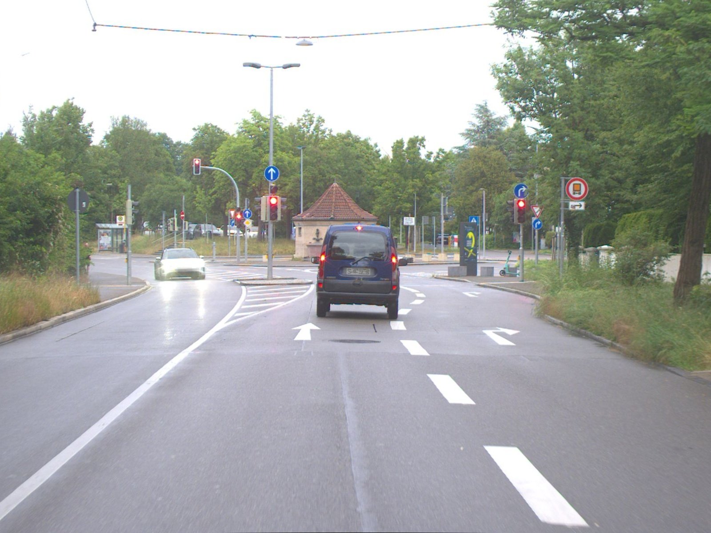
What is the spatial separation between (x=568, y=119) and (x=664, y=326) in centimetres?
3242

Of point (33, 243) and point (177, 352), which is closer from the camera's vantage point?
point (177, 352)

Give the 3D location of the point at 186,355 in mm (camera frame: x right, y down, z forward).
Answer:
(-2097, 1103, 18947)

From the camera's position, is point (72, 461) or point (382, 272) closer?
point (72, 461)

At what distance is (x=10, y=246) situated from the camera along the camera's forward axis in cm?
5072

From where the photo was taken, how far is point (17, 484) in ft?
30.7

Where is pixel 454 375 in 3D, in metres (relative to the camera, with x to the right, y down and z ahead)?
(1.10, 1.20, 16.87)

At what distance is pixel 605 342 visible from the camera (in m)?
23.6

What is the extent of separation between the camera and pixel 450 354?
19991 mm

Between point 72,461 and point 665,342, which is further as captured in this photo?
point 665,342

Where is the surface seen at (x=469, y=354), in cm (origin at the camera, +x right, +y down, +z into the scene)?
(150, 115, 1995)

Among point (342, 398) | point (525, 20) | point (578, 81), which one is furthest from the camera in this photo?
point (578, 81)

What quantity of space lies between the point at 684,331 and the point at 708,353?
40.9 inches

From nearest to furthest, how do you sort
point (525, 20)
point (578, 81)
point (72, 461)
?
point (72, 461)
point (525, 20)
point (578, 81)

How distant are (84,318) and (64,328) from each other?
3243 millimetres

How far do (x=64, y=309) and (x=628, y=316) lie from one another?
11.5 meters

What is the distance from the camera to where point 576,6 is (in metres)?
21.7

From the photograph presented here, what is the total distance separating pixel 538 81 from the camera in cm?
5209

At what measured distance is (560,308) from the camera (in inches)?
1184

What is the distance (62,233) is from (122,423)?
4159 centimetres

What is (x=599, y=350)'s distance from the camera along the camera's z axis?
21.5m

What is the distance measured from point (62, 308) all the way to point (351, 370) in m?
12.9

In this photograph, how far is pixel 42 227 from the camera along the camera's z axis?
174ft
